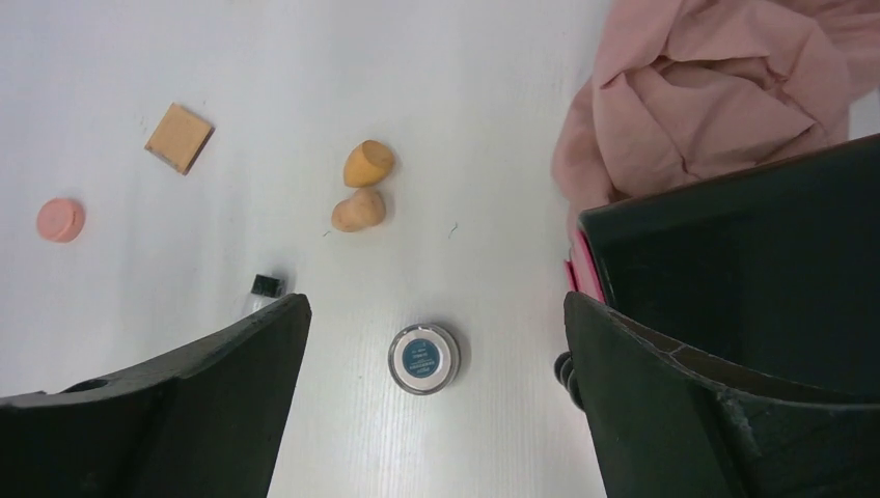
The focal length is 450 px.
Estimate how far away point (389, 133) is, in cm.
47.7
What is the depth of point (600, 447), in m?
0.120
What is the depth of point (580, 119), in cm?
39.0
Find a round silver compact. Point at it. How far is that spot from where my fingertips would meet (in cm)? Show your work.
Where the fingertips would meet: at (432, 301), depth ≈ 15.0 cm
Round silver compact: at (422, 353), depth ≈ 40.6 cm
Forward = object depth - fingertip depth = 40.6 - 15.0 = 25.6 cm
Right of the fingertips ≈ -1.2 cm
Down from the fingertips ≈ 7.6 cm
Straight-line distance = √(forward² + right² + down²) = √(25.6² + (-1.2)² + 7.6²) = 26.7 cm
